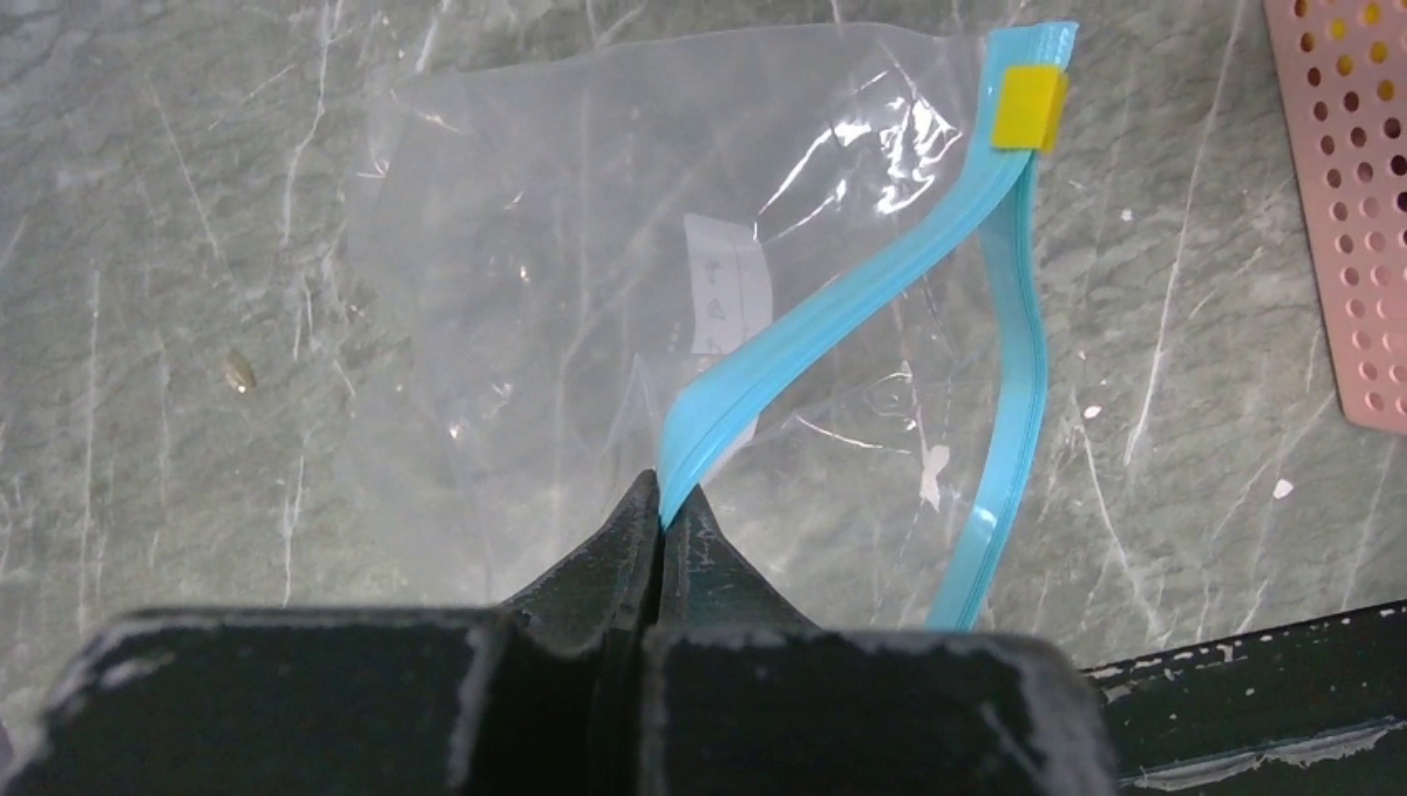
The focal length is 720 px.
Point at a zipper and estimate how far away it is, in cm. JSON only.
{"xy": [830, 315], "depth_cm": 12.7}
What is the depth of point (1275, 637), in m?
0.366
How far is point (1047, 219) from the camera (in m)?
0.338
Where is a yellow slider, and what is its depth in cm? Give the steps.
Pixel: (1027, 106)
Edge pixels: (1021, 149), (1038, 64)
Size in the image = sqrt((1038 - 1021)^2 + (149 - 64)^2) = 87 px
Actual size: about 1.4 cm
Depth = focal length * actual size / size in the image = 720 * 1.4 / 87 = 11.6 cm
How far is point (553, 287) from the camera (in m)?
0.343
